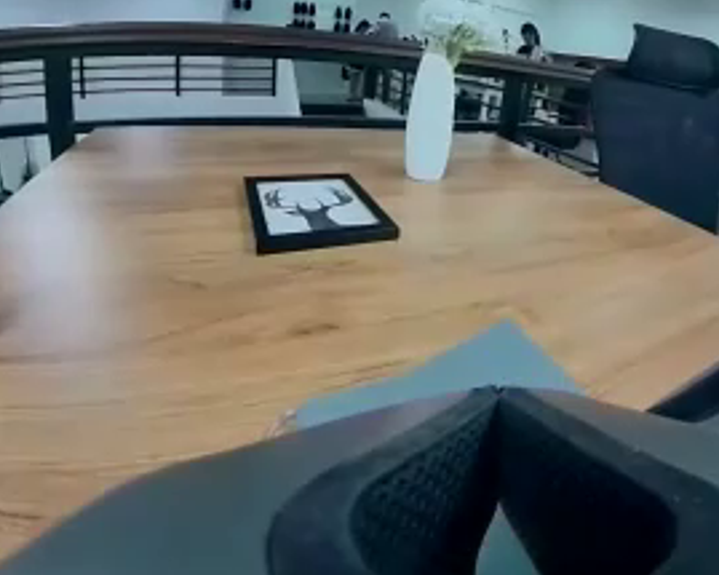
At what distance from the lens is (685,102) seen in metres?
0.777

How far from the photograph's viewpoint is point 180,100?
5414 mm

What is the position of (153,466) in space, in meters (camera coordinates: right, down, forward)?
(-0.113, 0.098, 0.220)

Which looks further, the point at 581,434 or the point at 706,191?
the point at 706,191

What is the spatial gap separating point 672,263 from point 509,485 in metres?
0.472

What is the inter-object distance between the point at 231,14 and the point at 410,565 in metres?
7.031

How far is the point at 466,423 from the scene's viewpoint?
0.095 meters

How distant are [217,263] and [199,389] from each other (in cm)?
15.8

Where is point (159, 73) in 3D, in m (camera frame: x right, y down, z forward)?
(-2.984, -2.798, 5.221)

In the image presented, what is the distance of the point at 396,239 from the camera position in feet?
1.486

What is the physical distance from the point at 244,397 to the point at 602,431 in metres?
0.228

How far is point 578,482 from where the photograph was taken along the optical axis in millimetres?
74

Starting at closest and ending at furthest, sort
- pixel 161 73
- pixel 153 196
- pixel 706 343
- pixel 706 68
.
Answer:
pixel 706 343
pixel 153 196
pixel 706 68
pixel 161 73

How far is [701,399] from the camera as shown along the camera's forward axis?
162 mm

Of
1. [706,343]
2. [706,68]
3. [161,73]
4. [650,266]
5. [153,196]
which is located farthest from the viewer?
[161,73]

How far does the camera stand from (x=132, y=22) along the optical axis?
2.664ft

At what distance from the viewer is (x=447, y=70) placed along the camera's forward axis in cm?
55.2

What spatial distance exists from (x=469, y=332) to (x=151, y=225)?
0.361 m

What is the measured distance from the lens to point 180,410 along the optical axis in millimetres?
254

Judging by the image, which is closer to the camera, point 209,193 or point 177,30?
point 209,193

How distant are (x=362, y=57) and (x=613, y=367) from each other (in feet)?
3.193

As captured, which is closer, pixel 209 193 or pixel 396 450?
pixel 396 450

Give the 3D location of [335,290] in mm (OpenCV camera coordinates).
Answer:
(-21, 3, 368)
